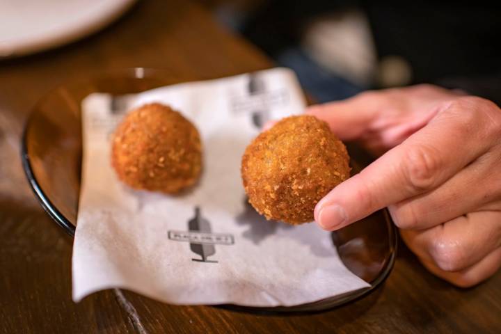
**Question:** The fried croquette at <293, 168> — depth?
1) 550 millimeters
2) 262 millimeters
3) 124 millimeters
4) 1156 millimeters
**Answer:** 2

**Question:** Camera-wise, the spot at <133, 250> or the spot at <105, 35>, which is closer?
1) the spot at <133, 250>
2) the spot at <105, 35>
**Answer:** 1

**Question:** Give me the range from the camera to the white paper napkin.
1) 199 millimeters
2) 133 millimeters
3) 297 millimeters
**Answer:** 3

